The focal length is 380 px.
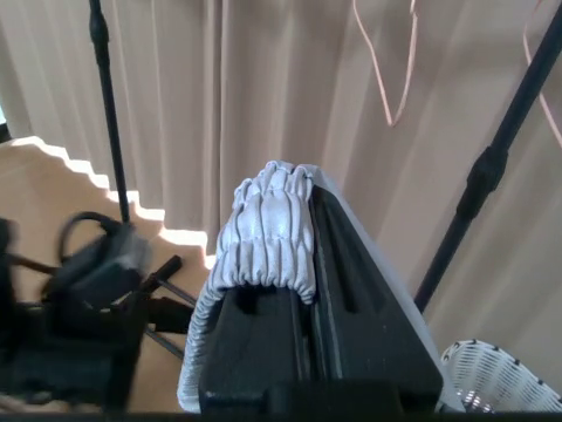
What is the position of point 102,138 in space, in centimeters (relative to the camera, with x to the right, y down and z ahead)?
(-59.0, -23.7, 123.3)

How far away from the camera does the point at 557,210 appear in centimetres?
72.8

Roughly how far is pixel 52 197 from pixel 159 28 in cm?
94.6

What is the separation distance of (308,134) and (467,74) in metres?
0.33

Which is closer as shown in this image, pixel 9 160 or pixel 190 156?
pixel 190 156

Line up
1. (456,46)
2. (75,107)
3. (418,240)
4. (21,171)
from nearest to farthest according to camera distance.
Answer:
(456,46), (418,240), (75,107), (21,171)

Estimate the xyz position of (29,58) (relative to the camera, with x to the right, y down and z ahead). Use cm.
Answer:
(-77.8, -47.3, 114.2)

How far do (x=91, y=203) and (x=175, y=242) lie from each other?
0.41m

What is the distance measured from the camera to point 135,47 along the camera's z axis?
36.37 inches

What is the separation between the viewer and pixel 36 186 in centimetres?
149.8

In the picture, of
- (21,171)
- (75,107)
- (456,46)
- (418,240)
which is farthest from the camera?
(21,171)

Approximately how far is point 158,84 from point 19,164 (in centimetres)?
105.6

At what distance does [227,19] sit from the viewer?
770 mm

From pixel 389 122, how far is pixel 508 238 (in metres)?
0.34

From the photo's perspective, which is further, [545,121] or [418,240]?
[418,240]

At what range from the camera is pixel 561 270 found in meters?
0.79

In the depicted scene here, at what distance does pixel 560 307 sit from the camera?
834mm

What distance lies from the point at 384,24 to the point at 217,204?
2.199ft

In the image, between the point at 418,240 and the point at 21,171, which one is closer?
the point at 418,240

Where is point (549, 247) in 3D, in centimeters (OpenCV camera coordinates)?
(53.1, 7.3, 77.3)

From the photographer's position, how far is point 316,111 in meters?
0.82

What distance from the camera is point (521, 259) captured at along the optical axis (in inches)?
31.90

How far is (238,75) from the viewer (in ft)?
2.79
